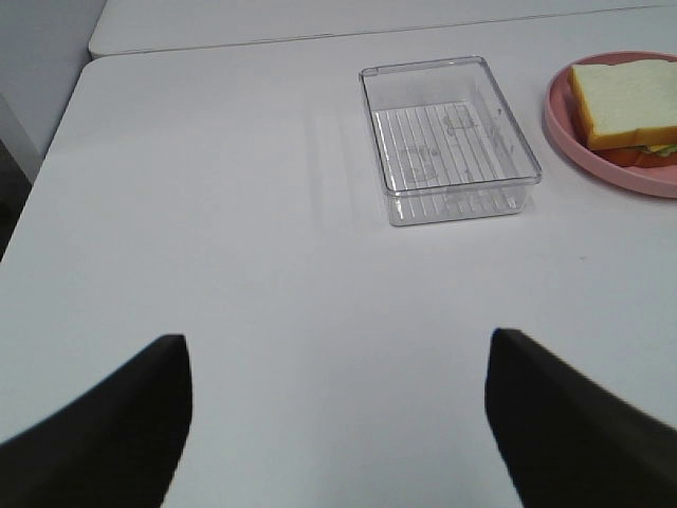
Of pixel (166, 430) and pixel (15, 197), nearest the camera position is pixel (166, 430).
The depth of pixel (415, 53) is 660 mm.
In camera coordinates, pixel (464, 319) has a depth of 407 mm.
